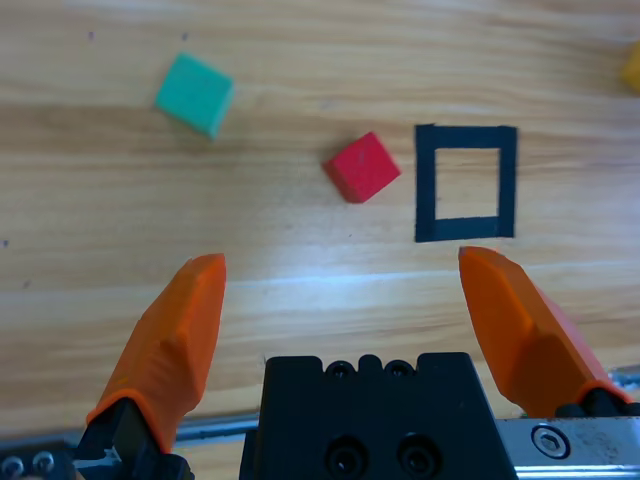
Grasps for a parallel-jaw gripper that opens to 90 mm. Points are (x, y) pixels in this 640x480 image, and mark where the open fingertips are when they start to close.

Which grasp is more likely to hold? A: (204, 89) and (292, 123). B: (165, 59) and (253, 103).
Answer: B

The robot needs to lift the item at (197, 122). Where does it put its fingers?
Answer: [[159, 83], [237, 124]]

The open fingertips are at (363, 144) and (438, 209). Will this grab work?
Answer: No

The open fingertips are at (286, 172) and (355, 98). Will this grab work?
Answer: No

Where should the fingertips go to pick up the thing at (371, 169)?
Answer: [[315, 201], [399, 145]]

